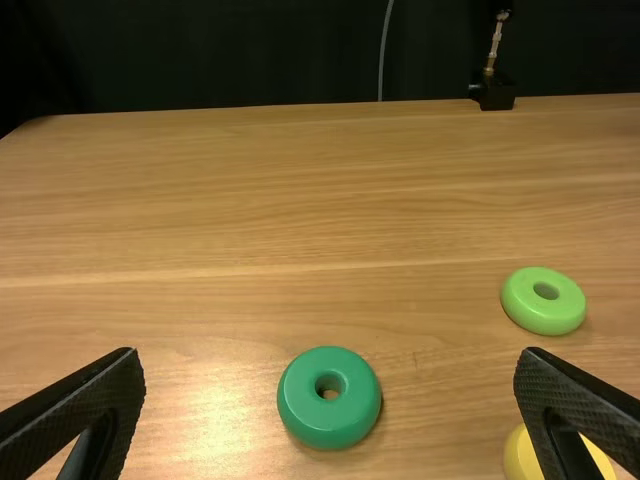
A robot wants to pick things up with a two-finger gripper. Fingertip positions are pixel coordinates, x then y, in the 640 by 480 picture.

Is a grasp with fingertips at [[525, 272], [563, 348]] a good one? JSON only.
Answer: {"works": true}

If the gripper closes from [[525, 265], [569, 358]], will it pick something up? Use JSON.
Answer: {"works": true}

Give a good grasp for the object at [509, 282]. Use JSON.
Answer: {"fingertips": [[486, 283], [597, 333]]}

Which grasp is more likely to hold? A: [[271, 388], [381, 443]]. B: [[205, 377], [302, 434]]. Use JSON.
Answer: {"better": "A", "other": "finger_hits_object"}

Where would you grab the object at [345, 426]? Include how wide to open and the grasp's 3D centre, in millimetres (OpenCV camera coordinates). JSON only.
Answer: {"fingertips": [[261, 404], [397, 401]], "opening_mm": 78, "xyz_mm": [3, 94, 222]}

